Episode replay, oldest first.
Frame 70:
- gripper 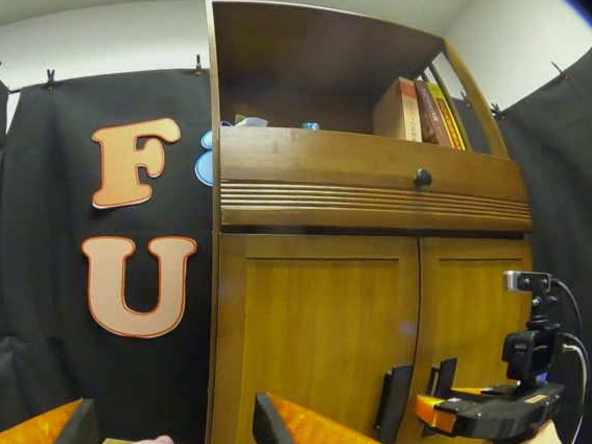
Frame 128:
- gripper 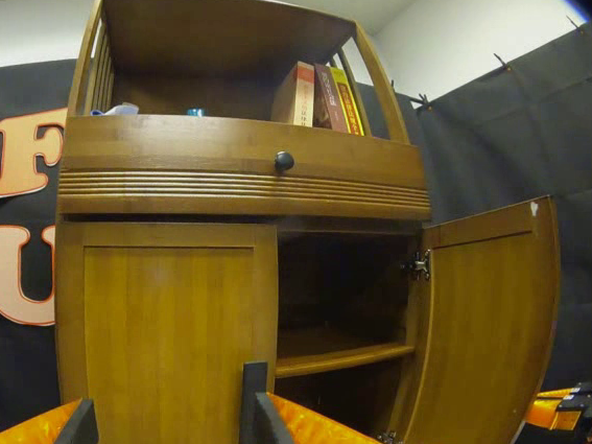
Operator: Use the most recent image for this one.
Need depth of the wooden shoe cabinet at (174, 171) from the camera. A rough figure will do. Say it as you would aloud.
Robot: Thirty-nine centimetres
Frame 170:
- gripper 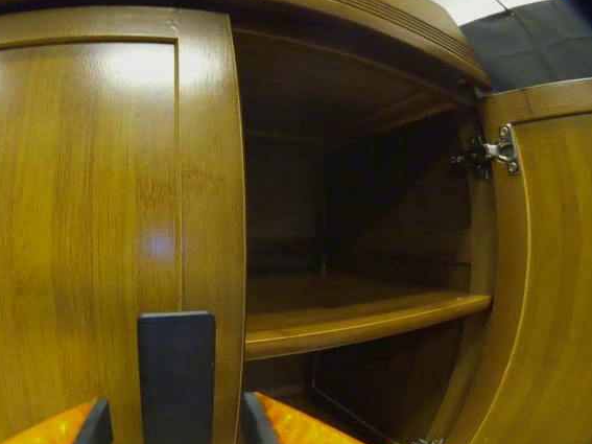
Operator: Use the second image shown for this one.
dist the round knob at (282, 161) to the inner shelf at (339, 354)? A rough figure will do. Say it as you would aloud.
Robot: Thirty-five centimetres
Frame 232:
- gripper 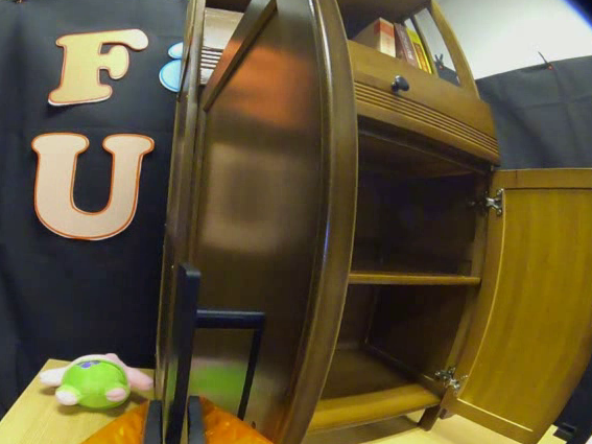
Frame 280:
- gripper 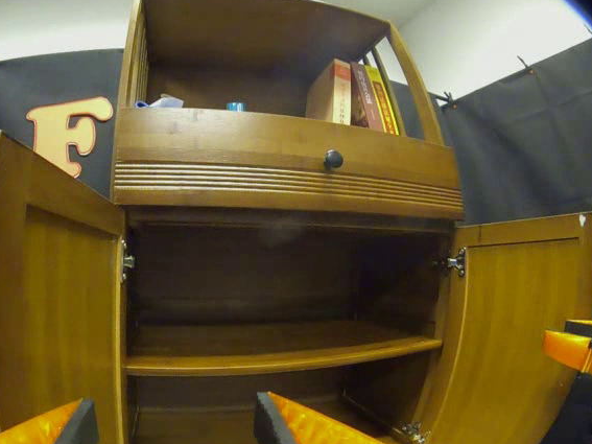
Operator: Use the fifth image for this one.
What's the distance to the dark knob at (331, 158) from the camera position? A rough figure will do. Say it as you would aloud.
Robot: Forty-six centimetres
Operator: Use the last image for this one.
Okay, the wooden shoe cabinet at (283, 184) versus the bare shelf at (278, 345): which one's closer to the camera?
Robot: The wooden shoe cabinet
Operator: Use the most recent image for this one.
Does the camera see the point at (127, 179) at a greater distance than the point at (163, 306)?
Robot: No
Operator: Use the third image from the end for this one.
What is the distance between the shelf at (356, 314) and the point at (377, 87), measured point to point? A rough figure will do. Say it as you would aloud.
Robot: Twenty-three centimetres
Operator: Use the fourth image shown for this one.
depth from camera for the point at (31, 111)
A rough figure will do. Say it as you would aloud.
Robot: Sixty-five centimetres
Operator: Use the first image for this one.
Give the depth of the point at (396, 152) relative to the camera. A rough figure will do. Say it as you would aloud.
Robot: Forty-eight centimetres
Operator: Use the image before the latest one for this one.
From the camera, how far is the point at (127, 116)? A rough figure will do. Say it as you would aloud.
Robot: Seventy-six centimetres
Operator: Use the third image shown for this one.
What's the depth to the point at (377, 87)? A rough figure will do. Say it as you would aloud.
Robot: Thirty centimetres
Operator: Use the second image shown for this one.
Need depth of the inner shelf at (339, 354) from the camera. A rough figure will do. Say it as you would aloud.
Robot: Fifty-one centimetres
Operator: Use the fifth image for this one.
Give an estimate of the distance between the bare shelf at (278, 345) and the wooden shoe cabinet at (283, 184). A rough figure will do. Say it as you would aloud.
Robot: Thirty centimetres
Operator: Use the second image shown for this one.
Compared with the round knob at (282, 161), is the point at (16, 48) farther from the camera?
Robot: Yes
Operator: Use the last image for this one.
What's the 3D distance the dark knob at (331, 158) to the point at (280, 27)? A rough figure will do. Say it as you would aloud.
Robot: Fifty-four centimetres
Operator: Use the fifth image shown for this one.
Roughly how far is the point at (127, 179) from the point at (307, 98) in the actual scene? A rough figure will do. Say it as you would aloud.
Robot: Sixty-seven centimetres
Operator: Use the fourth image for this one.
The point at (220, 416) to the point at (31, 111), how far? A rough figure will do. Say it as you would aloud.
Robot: Ninety-six centimetres
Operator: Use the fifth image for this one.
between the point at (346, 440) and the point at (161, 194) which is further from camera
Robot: The point at (161, 194)
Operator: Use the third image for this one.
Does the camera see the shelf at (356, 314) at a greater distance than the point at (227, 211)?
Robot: Yes
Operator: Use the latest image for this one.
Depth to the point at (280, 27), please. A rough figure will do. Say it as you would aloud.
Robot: Seventy-three centimetres
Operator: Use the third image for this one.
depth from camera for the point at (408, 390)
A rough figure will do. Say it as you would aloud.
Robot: Thirty-nine centimetres
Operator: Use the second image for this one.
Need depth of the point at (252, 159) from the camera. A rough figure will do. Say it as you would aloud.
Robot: Forty-three centimetres
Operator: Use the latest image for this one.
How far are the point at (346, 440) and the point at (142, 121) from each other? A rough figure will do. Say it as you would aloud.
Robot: Forty-three centimetres
